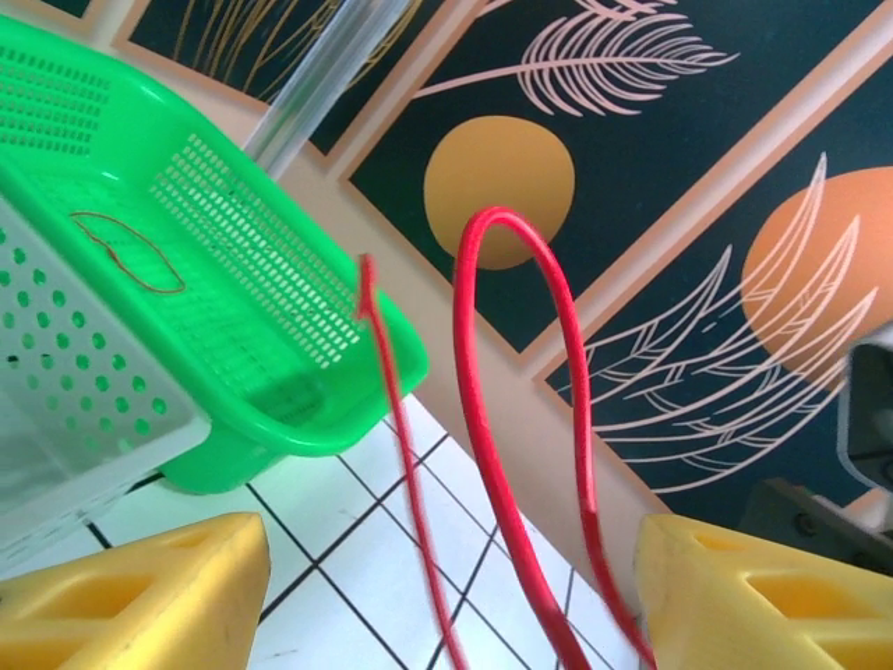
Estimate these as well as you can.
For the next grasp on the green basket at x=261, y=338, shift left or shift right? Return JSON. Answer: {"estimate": "left"}
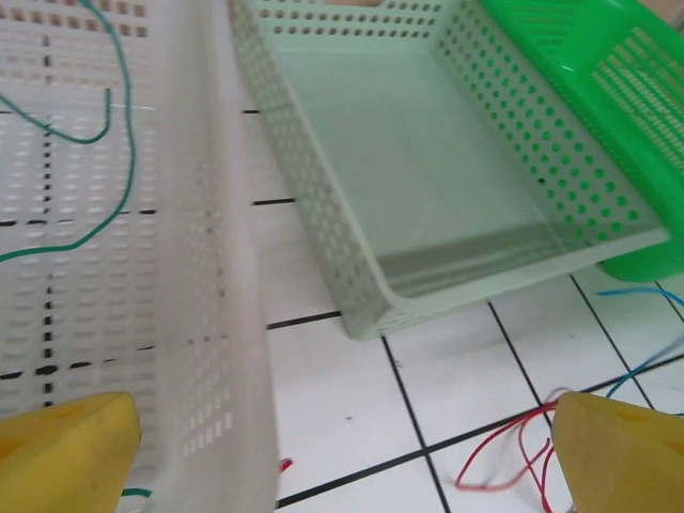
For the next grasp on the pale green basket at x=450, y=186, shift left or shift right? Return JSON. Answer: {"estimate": "right"}
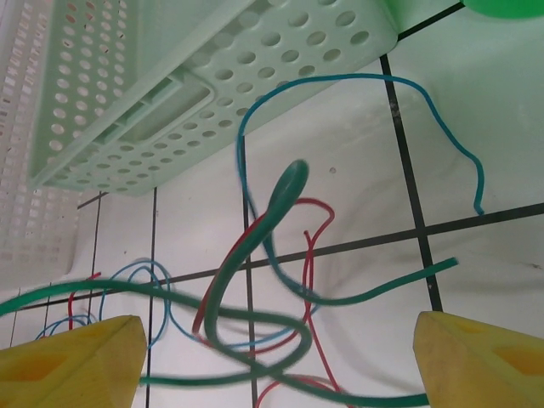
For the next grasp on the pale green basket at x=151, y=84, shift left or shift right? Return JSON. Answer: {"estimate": "left"}
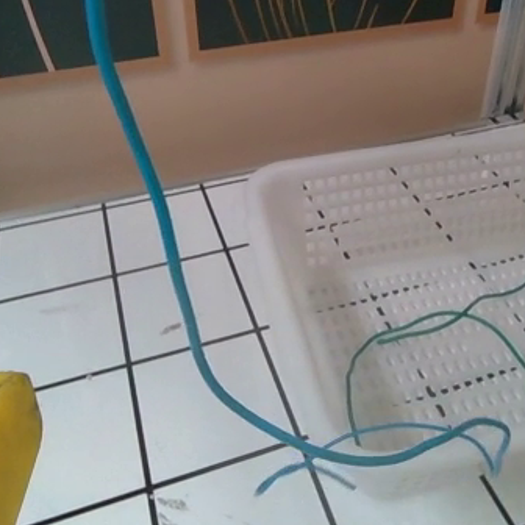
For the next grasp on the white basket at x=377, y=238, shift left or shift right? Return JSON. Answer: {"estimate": "right"}
